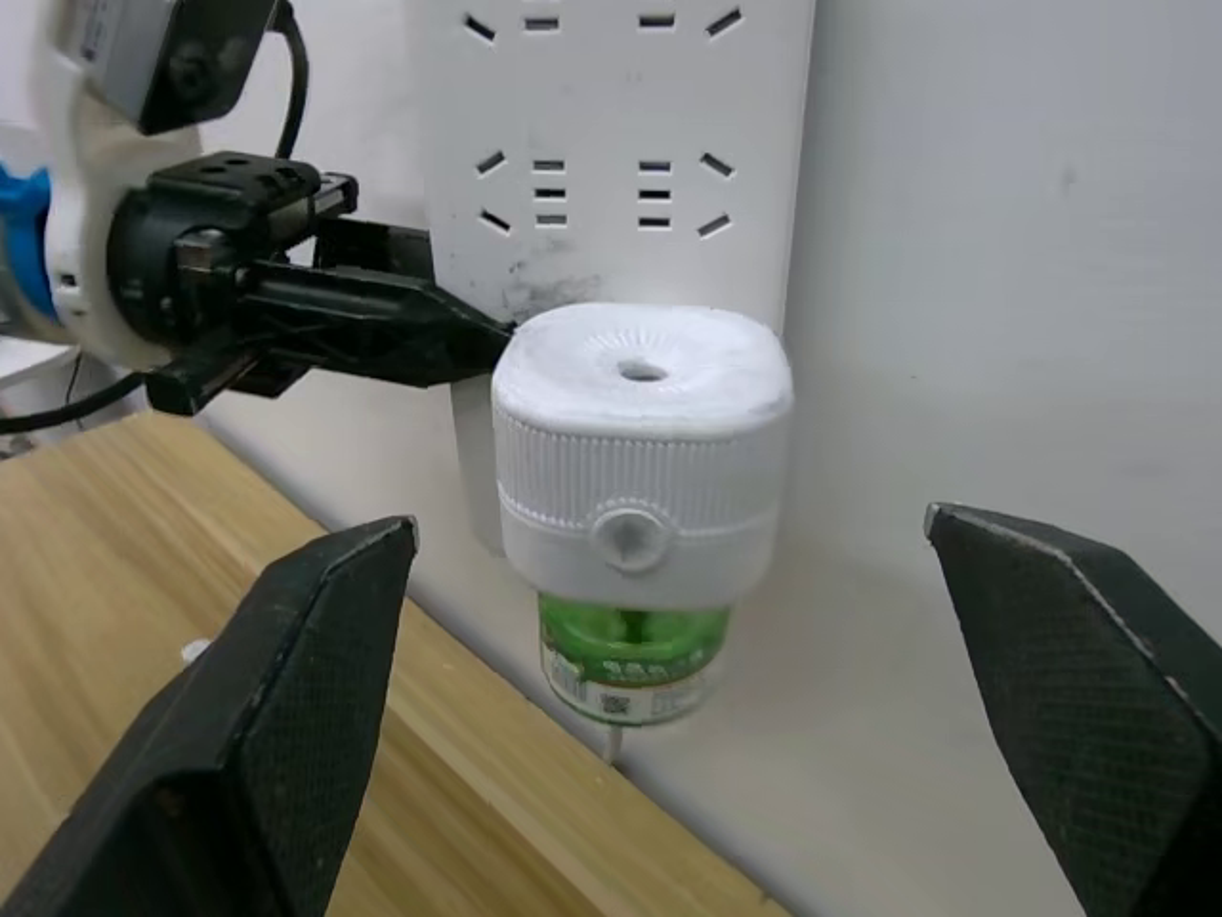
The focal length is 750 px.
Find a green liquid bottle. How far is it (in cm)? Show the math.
Location: (631, 667)
Edges: (542, 657), (717, 670)
Size in pixels = sqrt((717 - 542)**2 + (670 - 657)**2) = 175 px
Real size ~ 4.3 cm
Distance = focal length * real size / size in pixels = 750 * 4.3 / 175 = 18.4 cm
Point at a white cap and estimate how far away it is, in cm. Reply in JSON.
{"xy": [642, 415], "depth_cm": 12.9}
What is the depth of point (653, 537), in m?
0.136
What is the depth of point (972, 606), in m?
0.092
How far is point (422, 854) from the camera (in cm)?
33.1
